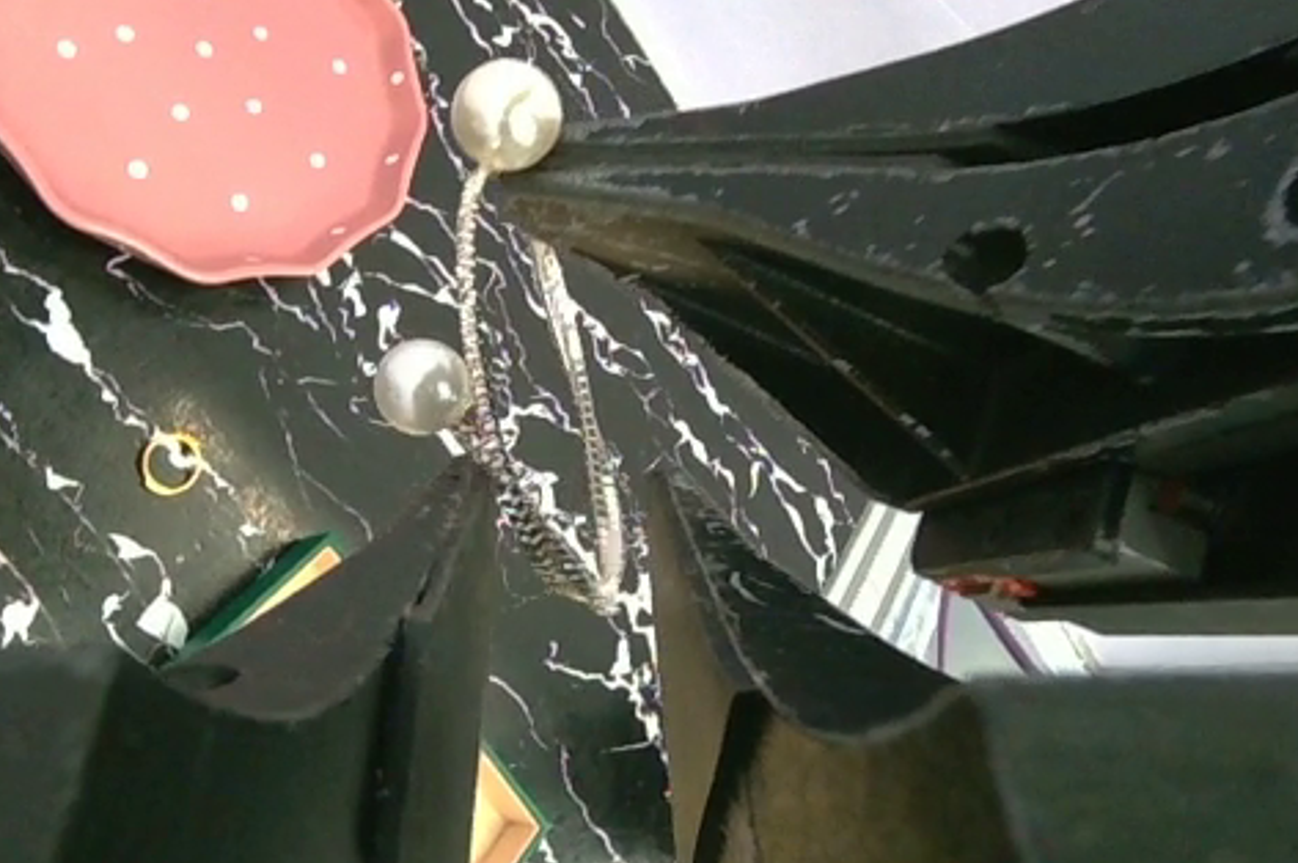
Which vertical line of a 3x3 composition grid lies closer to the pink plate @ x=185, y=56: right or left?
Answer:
left
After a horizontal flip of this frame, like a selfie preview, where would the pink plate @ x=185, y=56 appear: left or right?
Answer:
right
